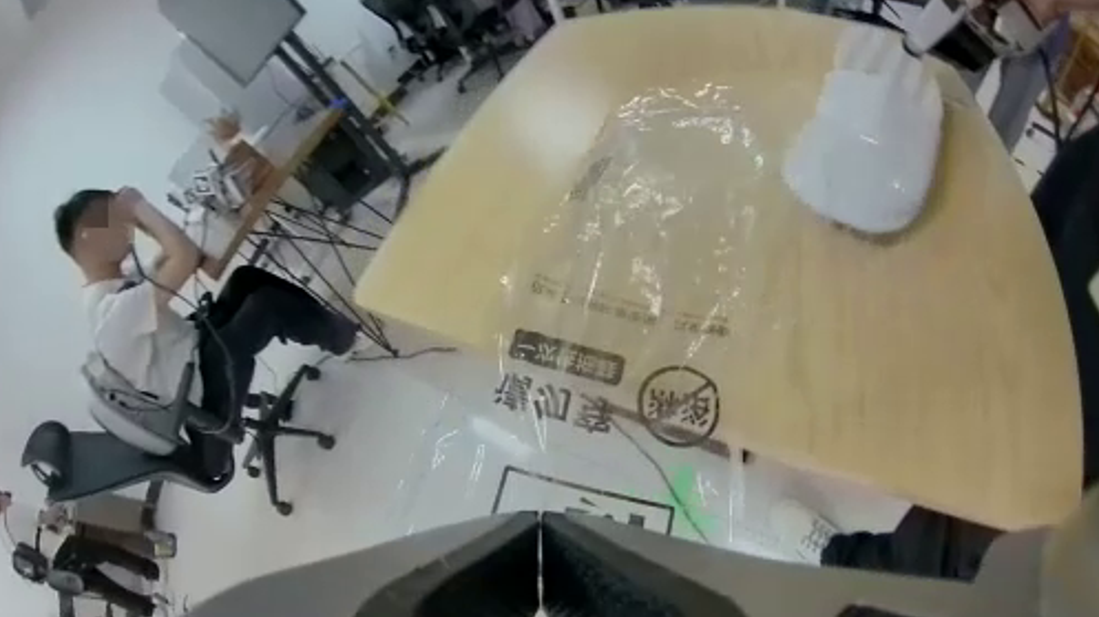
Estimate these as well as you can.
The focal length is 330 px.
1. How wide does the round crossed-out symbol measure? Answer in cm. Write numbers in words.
five centimetres
